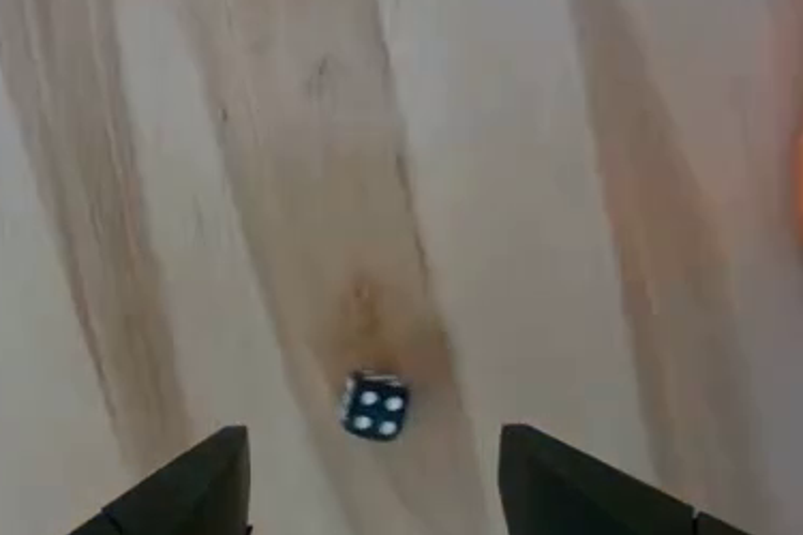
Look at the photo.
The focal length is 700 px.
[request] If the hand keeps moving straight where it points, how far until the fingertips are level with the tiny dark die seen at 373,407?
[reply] roughly 5 centimetres
